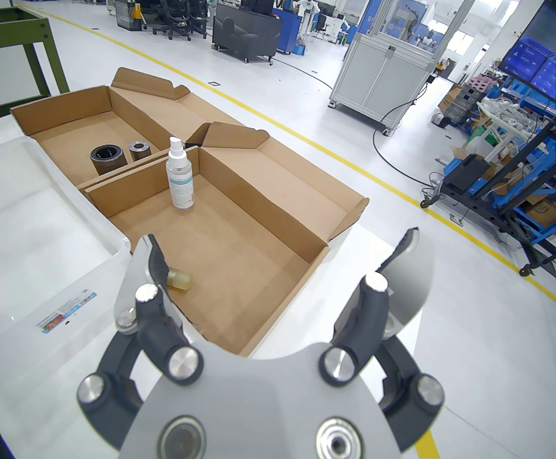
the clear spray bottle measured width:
4.1 cm.
